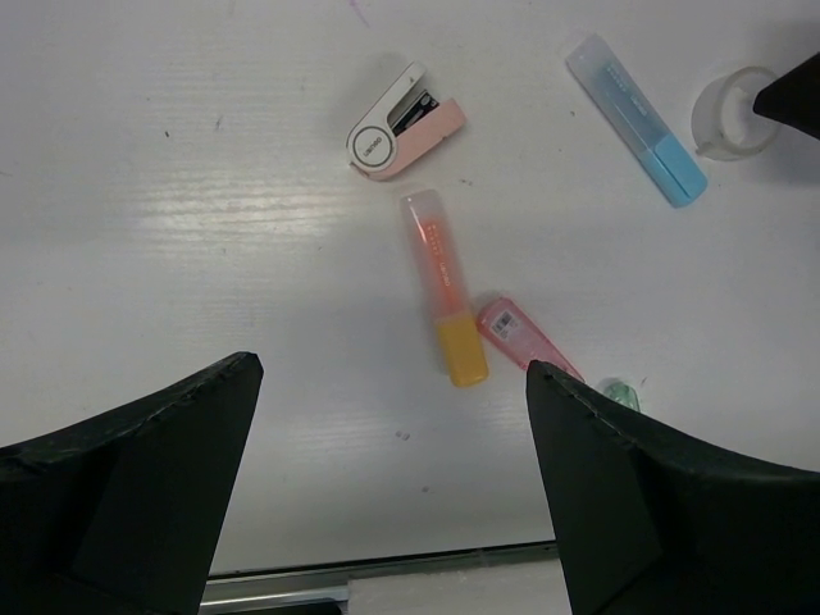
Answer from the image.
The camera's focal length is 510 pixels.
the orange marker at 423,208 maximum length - 11.7 cm.
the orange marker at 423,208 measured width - 2.2 cm.
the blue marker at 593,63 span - 11.4 cm.
